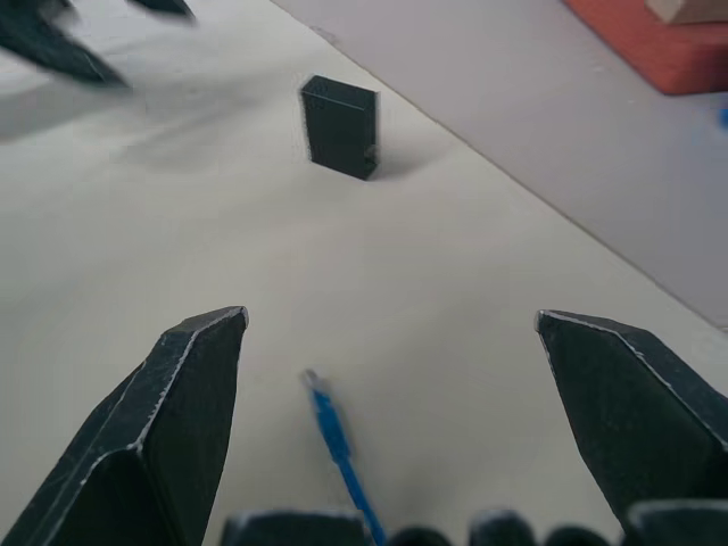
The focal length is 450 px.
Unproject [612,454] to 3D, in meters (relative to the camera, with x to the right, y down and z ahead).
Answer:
(0.043, 0.031, 0.075)

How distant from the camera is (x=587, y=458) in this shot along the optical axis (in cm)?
8.3

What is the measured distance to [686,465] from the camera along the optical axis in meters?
0.060

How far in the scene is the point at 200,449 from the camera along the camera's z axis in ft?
0.236

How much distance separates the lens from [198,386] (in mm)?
72

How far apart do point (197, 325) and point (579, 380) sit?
0.073m

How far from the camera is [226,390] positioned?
0.288 ft

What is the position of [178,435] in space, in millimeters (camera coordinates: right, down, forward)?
(-26, 24, 65)

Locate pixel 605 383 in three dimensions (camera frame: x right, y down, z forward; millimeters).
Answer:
(43, 19, 77)

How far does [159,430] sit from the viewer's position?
0.060 metres

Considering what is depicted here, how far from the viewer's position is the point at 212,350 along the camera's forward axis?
0.079 m

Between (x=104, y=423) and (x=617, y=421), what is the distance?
7.8 cm

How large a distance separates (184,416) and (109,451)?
12mm

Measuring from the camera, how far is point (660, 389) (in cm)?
6.5

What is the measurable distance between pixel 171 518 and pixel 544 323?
0.081 meters

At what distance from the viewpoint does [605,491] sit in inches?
3.08
